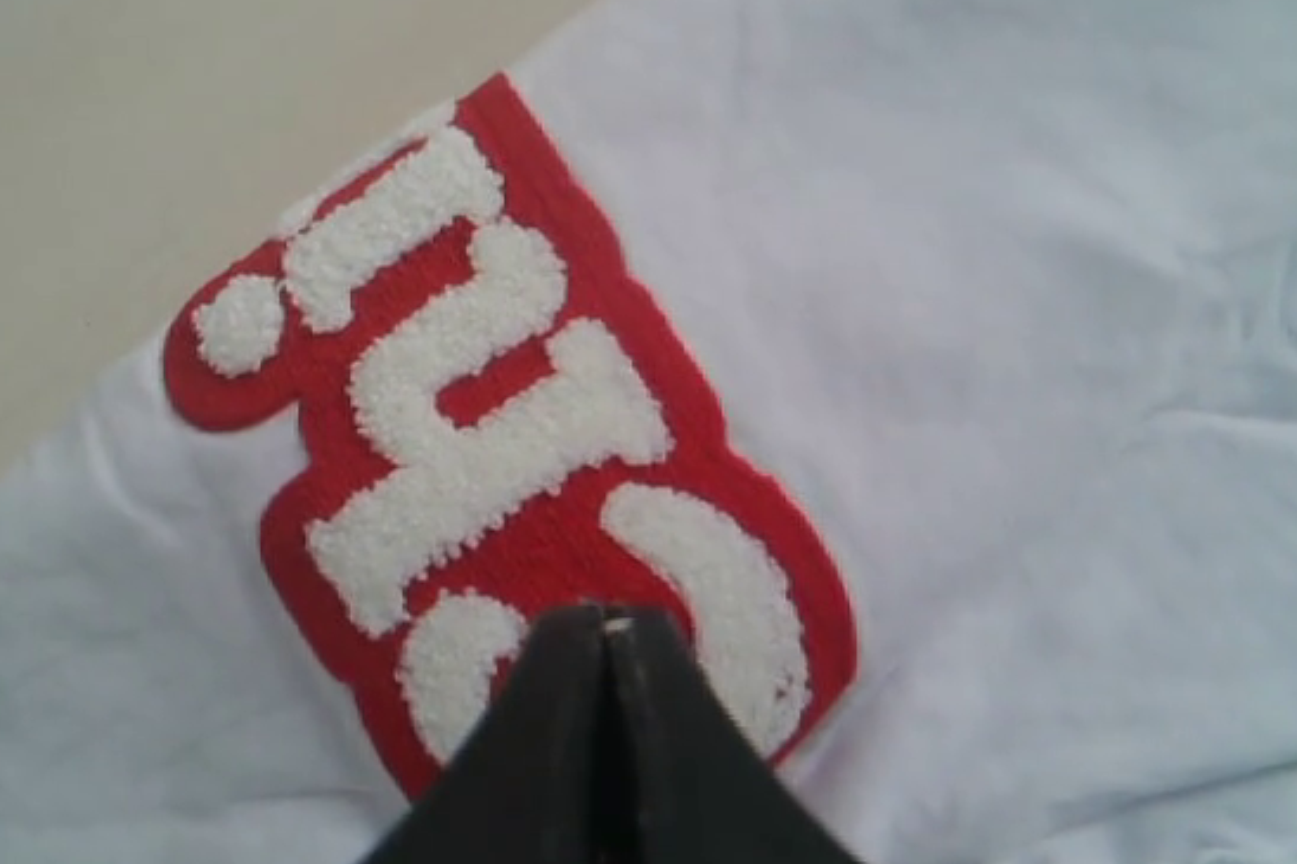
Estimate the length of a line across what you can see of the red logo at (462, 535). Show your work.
Real size ≈ 8.5 cm
Endpoints: (307, 640), (705, 374)
Size in pixels = √((705 - 307)² + (640 - 374)²) = 479 px
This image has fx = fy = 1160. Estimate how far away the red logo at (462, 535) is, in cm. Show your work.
Distance = focal length × real size / size in pixels = 1160 × 8.5 / 479 = 20.6 cm
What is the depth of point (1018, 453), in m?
0.20
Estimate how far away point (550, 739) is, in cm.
8.8
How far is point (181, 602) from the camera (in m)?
0.25
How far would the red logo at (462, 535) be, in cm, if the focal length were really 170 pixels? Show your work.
Distance = focal length × real size / size in pixels = 170 × 8.5 / 479 = 3.0 cm
